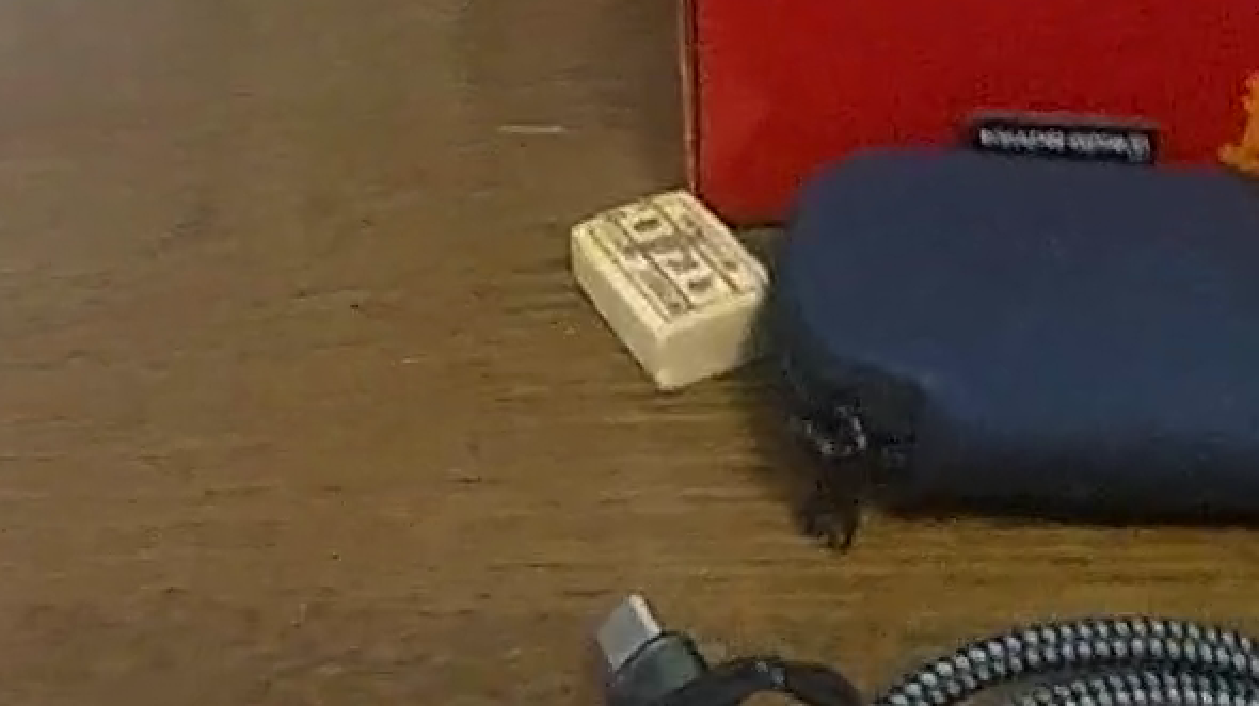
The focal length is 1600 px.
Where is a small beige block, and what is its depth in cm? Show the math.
Position in the image: (660, 263)
Endpoints: (613, 330), (734, 234)
Span in pixels = sqrt((734 - 613)^2 + (330 - 234)^2) = 154 px
Actual span: about 2.4 cm
Depth = focal length * actual span / span in pixels = 1600 * 2.4 / 154 = 24.9 cm
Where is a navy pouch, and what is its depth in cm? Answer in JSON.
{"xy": [1003, 331], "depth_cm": 19.6}
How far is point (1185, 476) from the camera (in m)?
0.199
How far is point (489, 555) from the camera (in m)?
0.210
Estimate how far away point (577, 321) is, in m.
0.244
